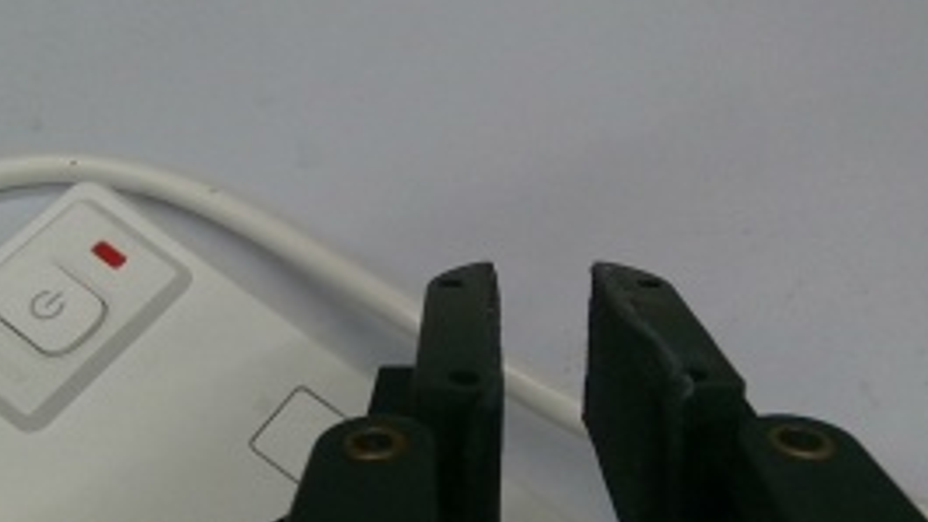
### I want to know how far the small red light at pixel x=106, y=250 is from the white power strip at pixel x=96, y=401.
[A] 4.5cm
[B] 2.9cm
B

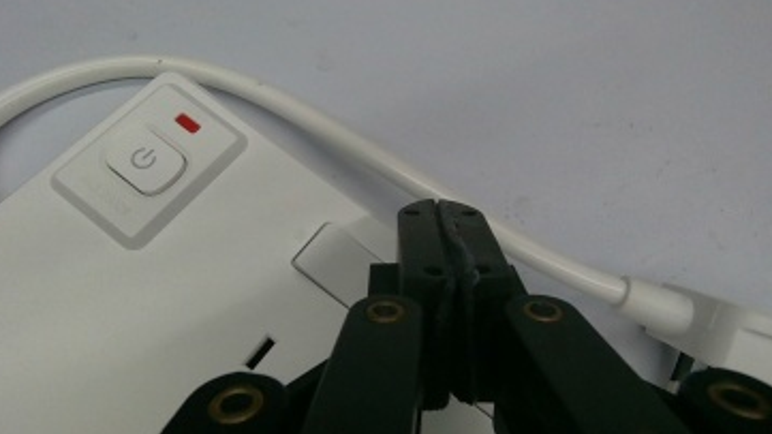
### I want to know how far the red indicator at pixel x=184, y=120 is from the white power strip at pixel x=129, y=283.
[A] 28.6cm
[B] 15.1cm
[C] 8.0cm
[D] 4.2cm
D

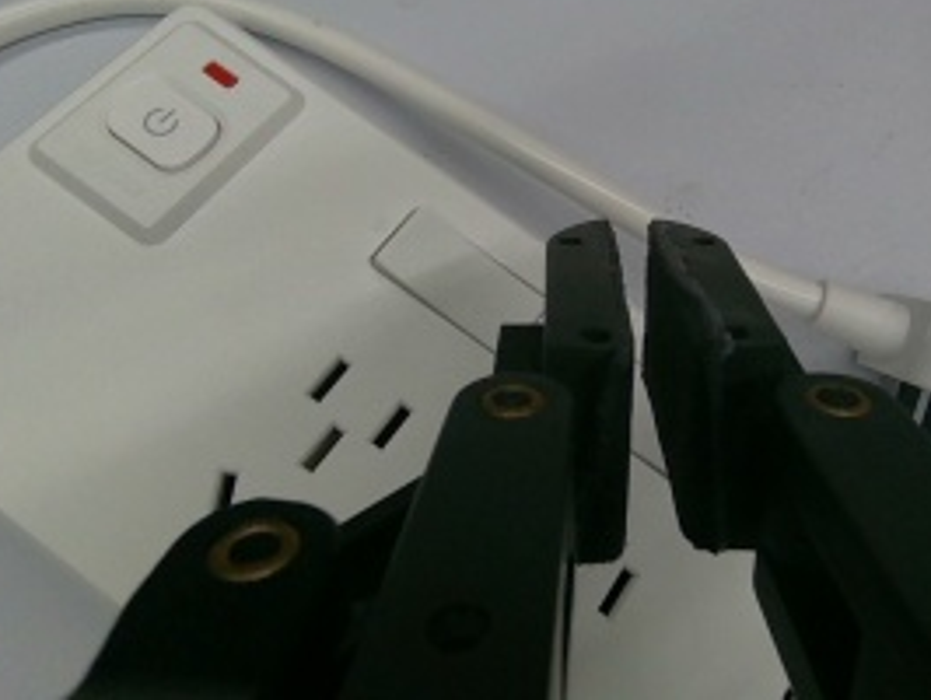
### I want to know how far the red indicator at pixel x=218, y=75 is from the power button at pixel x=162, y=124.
1.4cm

